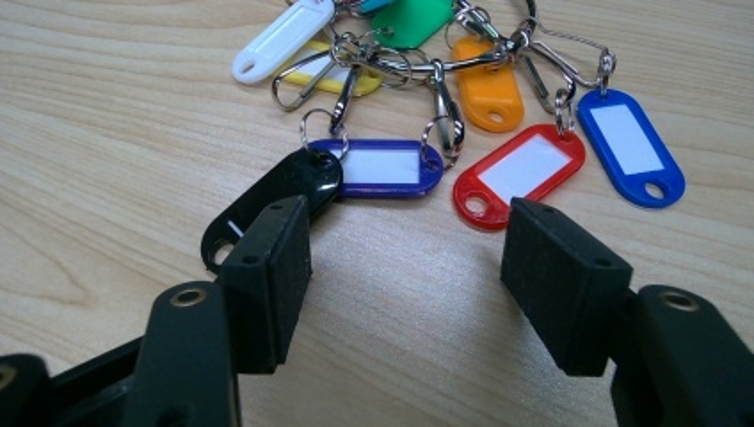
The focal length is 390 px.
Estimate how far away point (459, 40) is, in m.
0.152
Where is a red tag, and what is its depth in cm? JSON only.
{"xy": [541, 157], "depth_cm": 12.5}
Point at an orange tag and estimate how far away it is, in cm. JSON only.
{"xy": [488, 88], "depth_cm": 13.8}
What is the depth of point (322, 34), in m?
0.156
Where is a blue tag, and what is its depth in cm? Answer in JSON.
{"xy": [644, 173], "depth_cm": 12.2}
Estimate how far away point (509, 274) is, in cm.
10.1
